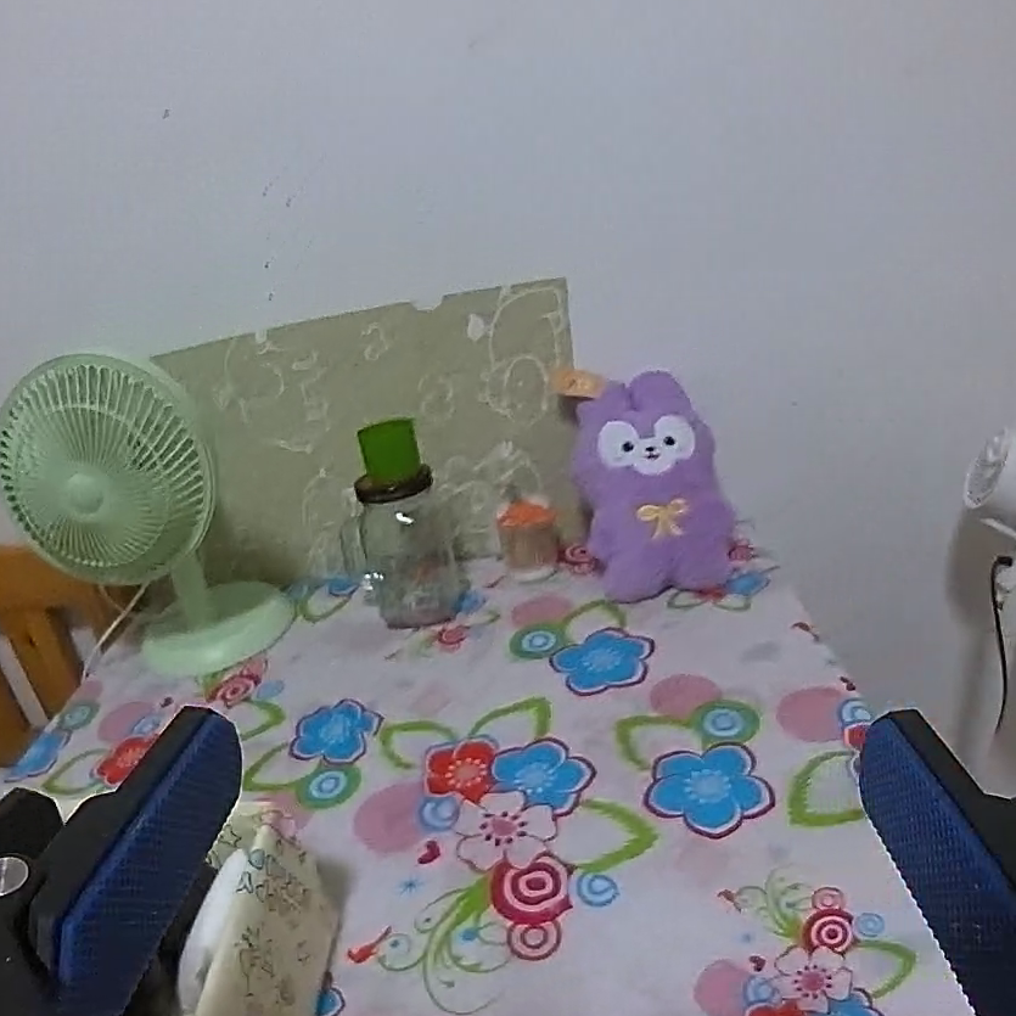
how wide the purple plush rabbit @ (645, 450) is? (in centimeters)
I'd say 12.3 cm.

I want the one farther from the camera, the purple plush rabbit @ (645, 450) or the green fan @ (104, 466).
The purple plush rabbit is further.

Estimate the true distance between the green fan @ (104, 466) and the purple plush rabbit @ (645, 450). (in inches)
18.9 in

